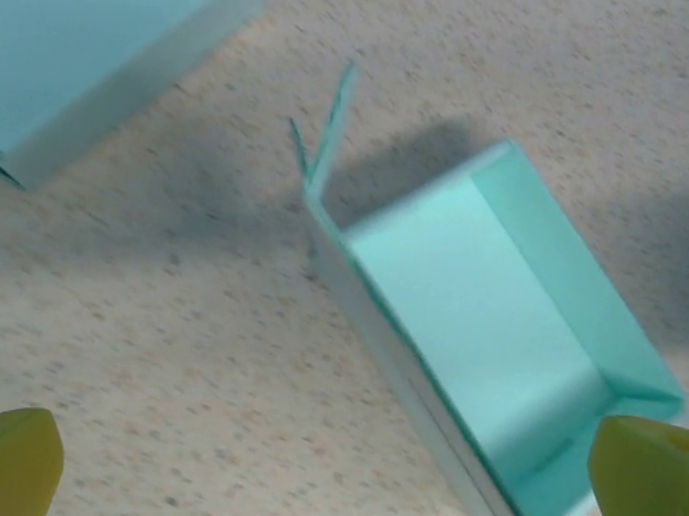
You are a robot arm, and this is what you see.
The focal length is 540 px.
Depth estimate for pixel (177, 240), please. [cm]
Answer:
Its depth is about 24.7 cm.
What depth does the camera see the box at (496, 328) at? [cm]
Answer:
It's roughly 27.6 cm from the lens.
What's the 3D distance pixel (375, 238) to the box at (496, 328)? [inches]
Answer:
My estimate is 3.0 in.
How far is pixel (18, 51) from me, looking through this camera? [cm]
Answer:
Roughly 20.5 cm.
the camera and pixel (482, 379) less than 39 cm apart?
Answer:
yes
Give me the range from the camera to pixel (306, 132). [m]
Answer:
I'd say 0.272 m.
